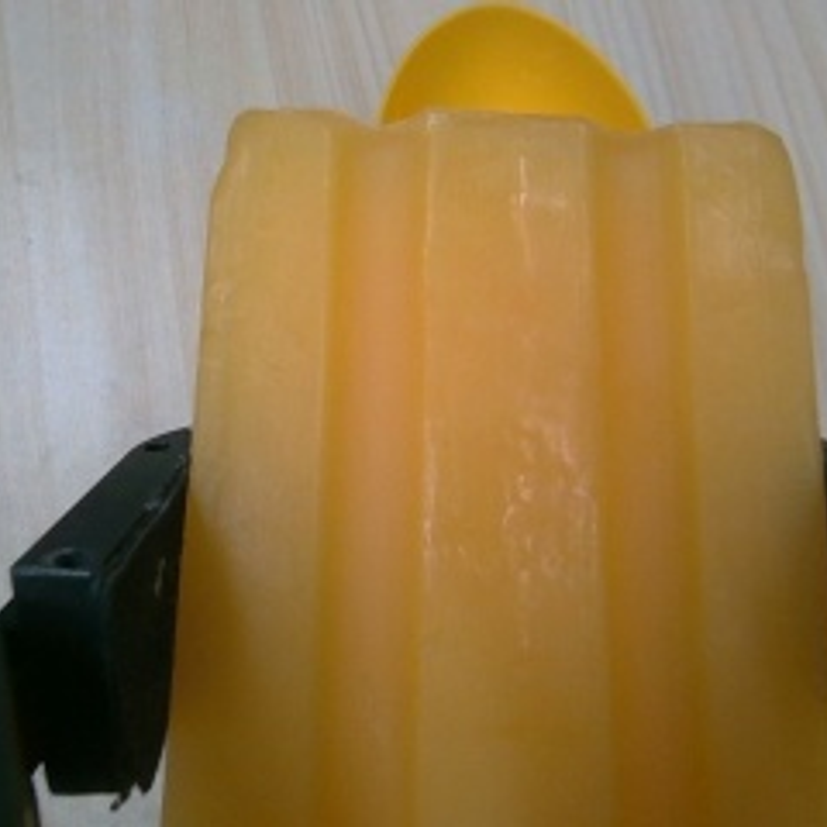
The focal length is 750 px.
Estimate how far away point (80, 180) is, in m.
0.23
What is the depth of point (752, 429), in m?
0.08
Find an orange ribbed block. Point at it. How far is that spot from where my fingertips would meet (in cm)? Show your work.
Where the fingertips would meet: at (475, 456), depth ≈ 11.2 cm
Orange ribbed block: at (504, 601), depth ≈ 7.4 cm
Forward = object depth - fingertip depth = 7.4 - 11.2 = -3.8 cm
Right of the fingertips ≈ 0.0 cm
Down from the fingertips ≈ 1.2 cm
Total distance = √(forward² + right² + down²) = √((-3.8)² + 0.0² + 1.2²) = 4.0 cm
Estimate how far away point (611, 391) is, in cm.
8.1
